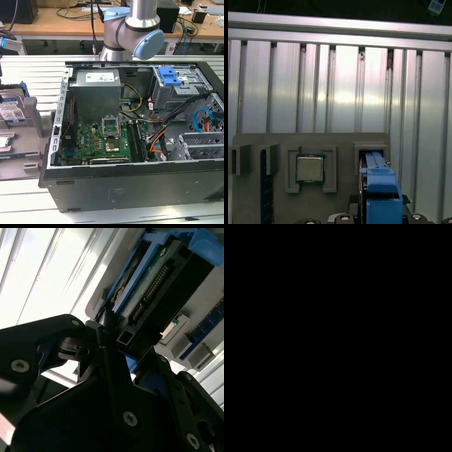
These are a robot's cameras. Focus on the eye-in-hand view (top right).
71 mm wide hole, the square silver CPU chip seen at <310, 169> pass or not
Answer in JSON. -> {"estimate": true}
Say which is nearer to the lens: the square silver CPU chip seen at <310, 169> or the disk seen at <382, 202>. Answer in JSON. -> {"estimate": "disk"}
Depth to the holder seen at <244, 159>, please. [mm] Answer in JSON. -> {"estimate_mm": 254}
